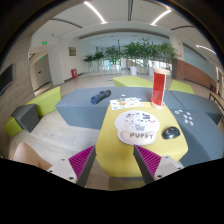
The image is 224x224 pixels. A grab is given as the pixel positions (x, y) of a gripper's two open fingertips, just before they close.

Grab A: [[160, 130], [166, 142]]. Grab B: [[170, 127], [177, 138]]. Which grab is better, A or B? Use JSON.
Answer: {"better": "B", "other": "slips"}

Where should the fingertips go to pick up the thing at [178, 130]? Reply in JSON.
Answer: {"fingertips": [[167, 127], [174, 140]]}

